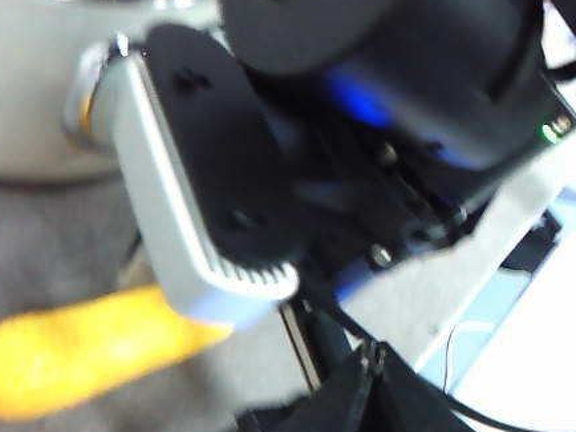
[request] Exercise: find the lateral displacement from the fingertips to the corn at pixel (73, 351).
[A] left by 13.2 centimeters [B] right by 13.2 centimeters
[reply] [A] left by 13.2 centimeters
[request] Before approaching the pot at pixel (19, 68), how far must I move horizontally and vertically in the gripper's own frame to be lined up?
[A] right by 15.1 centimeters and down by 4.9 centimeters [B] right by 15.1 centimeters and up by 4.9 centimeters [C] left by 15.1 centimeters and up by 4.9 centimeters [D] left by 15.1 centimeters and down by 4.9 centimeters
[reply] [C] left by 15.1 centimeters and up by 4.9 centimeters
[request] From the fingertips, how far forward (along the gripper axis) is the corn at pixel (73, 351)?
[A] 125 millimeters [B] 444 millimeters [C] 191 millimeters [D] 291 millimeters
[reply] [A] 125 millimeters
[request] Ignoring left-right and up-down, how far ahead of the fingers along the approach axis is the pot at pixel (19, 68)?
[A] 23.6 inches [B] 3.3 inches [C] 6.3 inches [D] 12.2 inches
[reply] [C] 6.3 inches
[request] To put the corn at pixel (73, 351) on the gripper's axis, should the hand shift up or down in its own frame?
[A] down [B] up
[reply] [A] down
